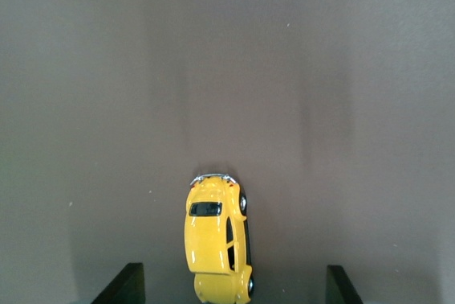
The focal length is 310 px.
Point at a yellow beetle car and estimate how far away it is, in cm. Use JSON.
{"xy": [217, 240], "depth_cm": 22.1}
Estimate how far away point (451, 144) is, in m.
0.207
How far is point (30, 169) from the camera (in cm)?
30.8
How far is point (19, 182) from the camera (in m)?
0.315
